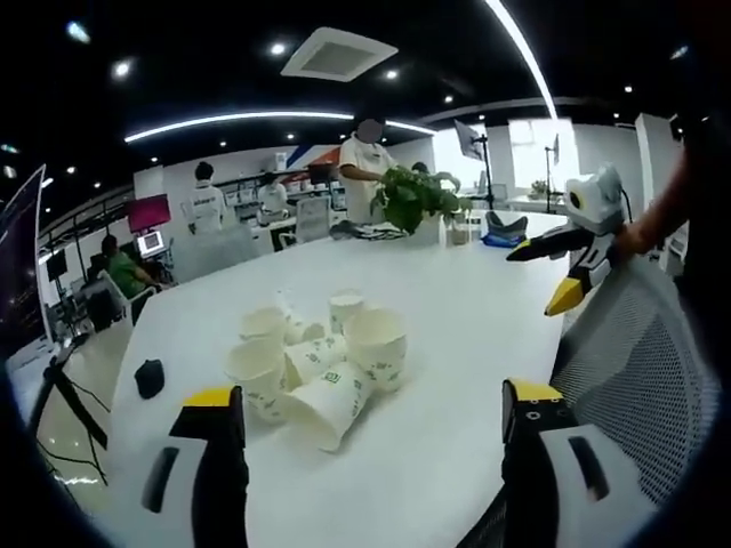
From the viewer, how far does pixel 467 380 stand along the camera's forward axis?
0.868 feet

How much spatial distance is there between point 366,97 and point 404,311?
4.617 m

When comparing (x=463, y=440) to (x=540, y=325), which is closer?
(x=463, y=440)

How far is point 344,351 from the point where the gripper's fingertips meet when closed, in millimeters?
178

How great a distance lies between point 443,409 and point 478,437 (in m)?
0.055

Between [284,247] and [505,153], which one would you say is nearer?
[284,247]

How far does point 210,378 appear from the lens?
0.996 ft

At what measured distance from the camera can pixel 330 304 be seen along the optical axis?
338 mm

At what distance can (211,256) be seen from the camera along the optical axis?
3.445ft

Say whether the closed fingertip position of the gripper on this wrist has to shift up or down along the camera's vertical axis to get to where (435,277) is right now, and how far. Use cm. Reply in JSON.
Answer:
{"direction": "up", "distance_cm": 3.9}

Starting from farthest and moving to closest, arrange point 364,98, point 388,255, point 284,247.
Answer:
point 364,98 → point 284,247 → point 388,255

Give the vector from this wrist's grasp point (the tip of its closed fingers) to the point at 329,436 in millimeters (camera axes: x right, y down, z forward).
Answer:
(-38, 112, 75)

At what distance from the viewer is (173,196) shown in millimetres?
3160

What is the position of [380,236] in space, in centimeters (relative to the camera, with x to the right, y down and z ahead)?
(5.1, -17.8, 116.9)

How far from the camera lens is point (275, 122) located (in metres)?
3.938

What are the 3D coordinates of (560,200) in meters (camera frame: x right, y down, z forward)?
(2.573, -0.991, 2.422)

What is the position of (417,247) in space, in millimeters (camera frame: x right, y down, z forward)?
(183, -102, 927)

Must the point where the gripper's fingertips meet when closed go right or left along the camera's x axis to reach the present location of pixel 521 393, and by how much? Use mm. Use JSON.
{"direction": "right", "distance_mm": 68}

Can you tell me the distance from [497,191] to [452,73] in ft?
7.714

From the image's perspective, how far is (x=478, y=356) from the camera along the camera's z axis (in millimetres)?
302

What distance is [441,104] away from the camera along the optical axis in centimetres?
410.2

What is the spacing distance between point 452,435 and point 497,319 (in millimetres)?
250

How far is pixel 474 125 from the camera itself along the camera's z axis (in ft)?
14.896

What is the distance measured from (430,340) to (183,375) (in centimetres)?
43.6

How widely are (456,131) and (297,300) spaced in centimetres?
209.9

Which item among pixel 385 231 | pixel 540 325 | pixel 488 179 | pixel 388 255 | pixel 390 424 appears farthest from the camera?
pixel 488 179

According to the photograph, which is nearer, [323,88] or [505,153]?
[323,88]
